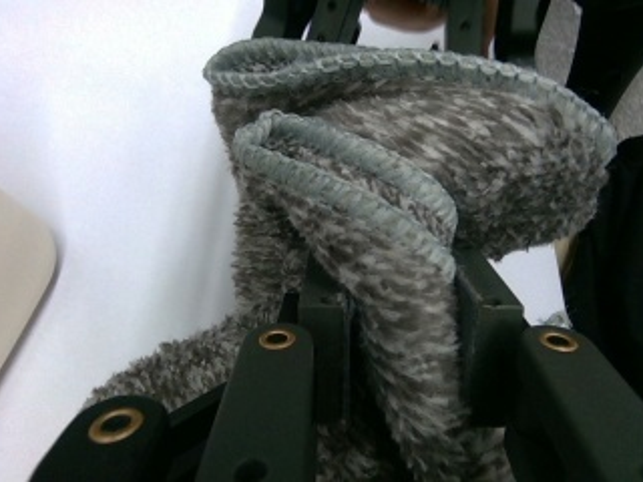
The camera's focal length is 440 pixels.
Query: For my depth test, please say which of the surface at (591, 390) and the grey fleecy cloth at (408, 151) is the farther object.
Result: The grey fleecy cloth at (408, 151) is further.
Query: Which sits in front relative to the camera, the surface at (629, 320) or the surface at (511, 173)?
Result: That's the surface at (511, 173).
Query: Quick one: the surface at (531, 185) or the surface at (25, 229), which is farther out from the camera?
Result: The surface at (25, 229), I'd say.
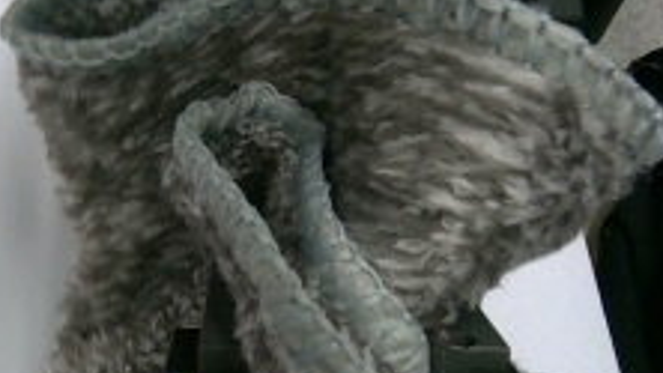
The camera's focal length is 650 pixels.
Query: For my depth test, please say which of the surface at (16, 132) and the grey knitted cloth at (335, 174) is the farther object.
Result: The surface at (16, 132) is further.
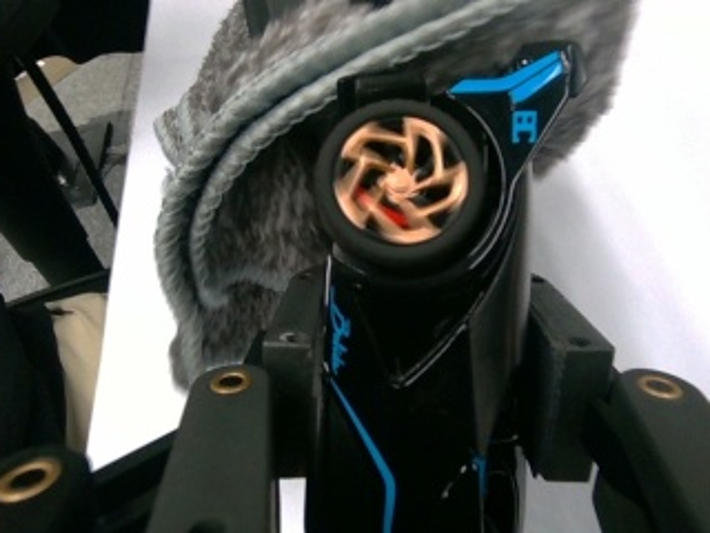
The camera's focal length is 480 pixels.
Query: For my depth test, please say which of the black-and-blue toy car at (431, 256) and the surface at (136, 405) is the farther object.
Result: The surface at (136, 405) is further.
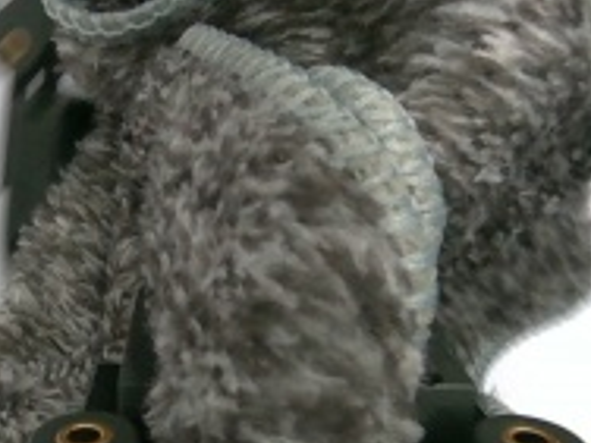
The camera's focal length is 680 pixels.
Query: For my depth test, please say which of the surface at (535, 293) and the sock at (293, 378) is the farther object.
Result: The surface at (535, 293) is further.
